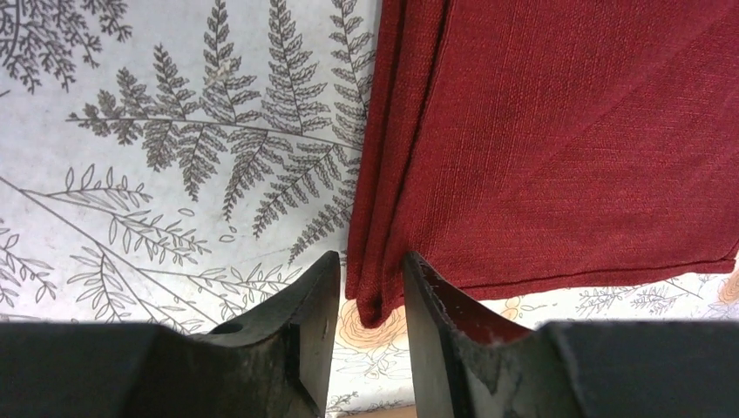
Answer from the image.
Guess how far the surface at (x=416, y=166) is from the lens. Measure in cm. The surface at (x=416, y=166) appears at a camera distance of 13.7 cm.
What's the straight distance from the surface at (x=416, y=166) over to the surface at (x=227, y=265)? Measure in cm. Taking depth into account, the surface at (x=416, y=166) and the surface at (x=227, y=265) are 8.0 cm apart.
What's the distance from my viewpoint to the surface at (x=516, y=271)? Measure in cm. Seen from the camera, the surface at (x=516, y=271) lies at a depth of 18.7 cm.
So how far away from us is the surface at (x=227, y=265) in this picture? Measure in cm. The camera's distance to the surface at (x=227, y=265) comes out to 14.2 cm.
